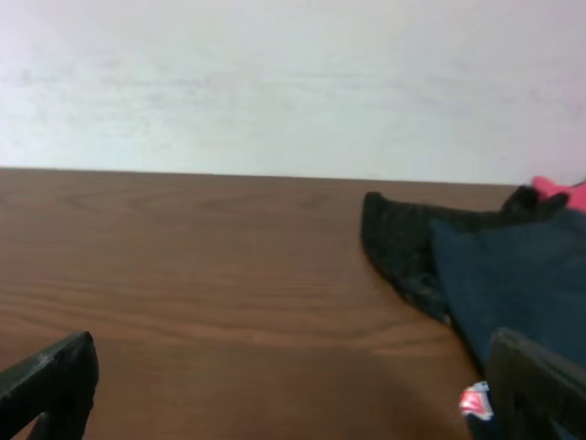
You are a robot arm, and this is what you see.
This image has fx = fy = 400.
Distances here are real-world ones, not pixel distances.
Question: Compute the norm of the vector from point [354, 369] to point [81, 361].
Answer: Approximately 25.5 centimetres.

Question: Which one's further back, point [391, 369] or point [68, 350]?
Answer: My answer is point [391, 369].

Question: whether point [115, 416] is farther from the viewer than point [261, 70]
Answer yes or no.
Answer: No

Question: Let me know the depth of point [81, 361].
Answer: Depth: 8.8 centimetres.

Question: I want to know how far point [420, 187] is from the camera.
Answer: 59.6 centimetres or so.

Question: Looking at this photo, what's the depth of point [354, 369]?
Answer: I'd estimate 30.8 centimetres.

